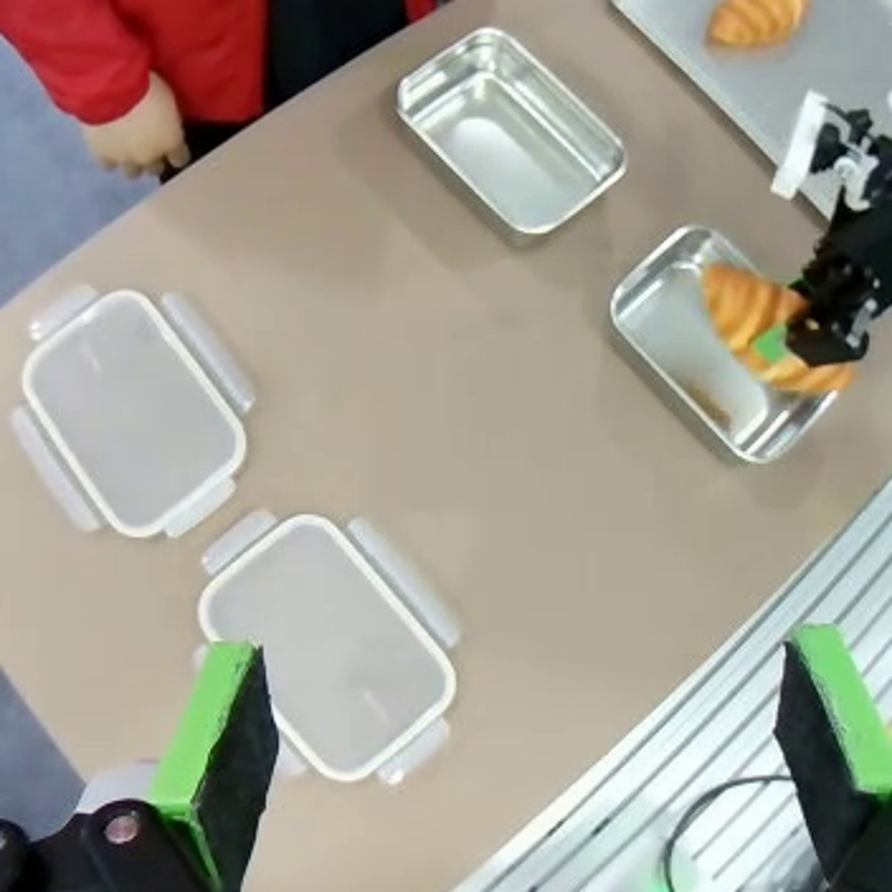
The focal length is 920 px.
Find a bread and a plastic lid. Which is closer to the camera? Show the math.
Bread: pixel (761, 11), depth ≈ 83.3 cm
Plastic lid: pixel (361, 680), depth ≈ 66.3 cm
Comparison: 66.3 < 83.3
Closer to the camera: plastic lid
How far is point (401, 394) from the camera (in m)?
0.724
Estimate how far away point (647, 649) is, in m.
0.700
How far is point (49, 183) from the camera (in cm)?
162.9
